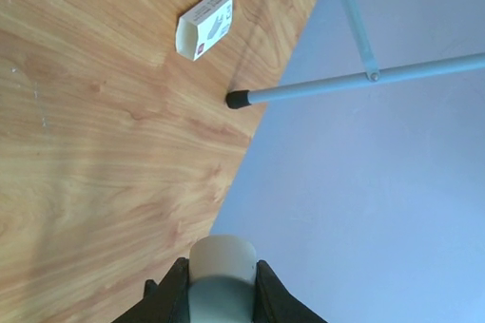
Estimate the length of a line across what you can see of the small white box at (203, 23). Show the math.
True size ≈ 3.1 cm
Opposite edges: (192, 8), (217, 40)
Size in pixels = √((217 − 192)² + (40 − 8)²) = 41 px
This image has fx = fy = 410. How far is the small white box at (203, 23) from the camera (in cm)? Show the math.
Distance from the camera = focal length × true size ÷ size in pixels = 410 × 3.1 ÷ 41 = 31.0 cm
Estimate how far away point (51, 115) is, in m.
0.23
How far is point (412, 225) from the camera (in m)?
0.63
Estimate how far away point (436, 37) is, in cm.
59.0
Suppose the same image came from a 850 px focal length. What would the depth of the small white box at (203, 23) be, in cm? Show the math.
Distance from the camera = focal length × true size ÷ size in pixels = 850 × 3.1 ÷ 41 = 64.3 cm
